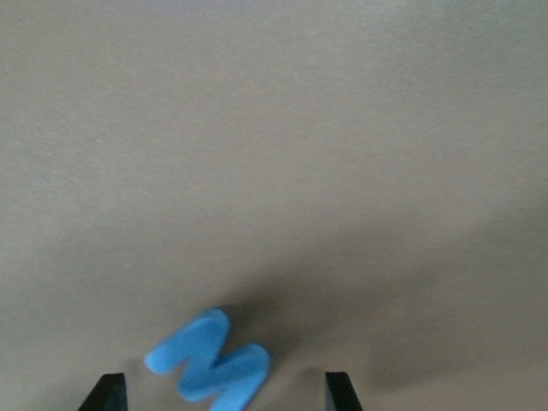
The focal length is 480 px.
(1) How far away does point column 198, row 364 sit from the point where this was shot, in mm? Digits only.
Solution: 165
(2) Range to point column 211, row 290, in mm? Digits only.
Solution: 168
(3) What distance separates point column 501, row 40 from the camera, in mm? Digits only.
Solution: 146
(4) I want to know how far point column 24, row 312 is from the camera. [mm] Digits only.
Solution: 176
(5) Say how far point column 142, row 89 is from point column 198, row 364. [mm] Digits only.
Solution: 96
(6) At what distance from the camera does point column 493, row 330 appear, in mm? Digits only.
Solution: 162
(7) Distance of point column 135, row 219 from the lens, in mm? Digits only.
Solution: 165
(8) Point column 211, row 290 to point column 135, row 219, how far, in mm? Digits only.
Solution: 37
